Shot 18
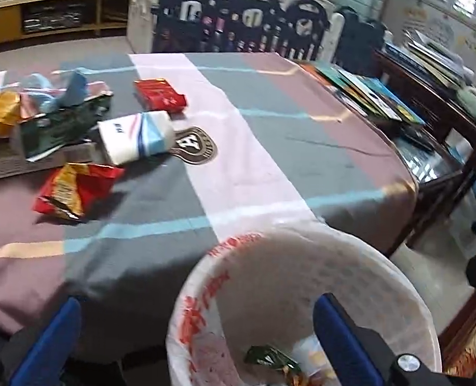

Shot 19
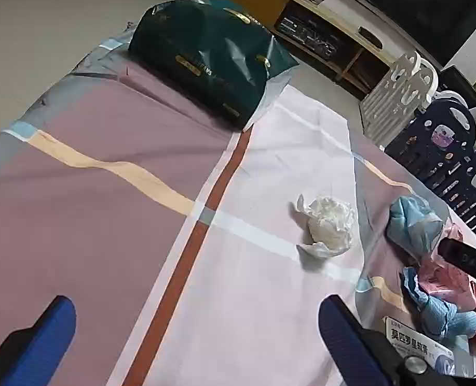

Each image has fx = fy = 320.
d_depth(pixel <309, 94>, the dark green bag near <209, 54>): 150.4cm.
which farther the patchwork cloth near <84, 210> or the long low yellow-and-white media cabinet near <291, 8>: The long low yellow-and-white media cabinet.
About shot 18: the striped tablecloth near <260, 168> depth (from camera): 42.4cm.
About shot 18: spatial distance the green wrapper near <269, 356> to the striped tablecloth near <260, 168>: 26.1cm.
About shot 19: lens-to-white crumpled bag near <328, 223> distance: 25.1cm.
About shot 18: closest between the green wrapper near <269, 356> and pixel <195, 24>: The green wrapper near <269, 356>.
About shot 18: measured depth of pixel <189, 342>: 23.2cm.
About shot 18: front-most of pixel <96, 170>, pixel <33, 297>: Pixel <33, 297>.
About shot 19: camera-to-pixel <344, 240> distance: 24.2cm.
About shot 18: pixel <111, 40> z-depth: 203.3cm.
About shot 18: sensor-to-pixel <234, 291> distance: 33.8cm.
